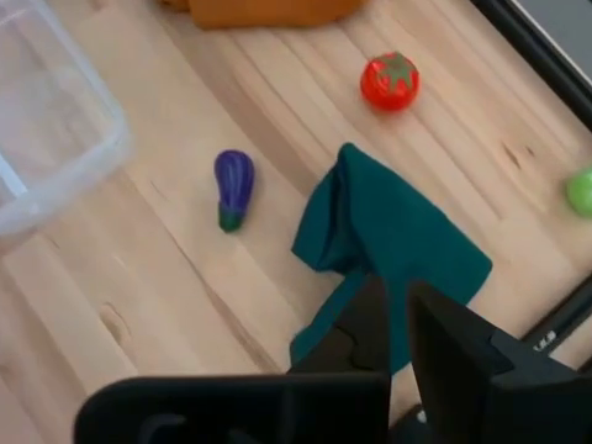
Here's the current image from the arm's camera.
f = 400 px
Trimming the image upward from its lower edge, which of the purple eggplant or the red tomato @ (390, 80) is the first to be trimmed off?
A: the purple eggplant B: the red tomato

A

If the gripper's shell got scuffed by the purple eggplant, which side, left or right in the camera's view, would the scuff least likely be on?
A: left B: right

B

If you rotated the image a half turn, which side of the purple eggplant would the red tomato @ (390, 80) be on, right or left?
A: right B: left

B

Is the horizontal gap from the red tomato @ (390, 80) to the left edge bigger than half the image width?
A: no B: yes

B

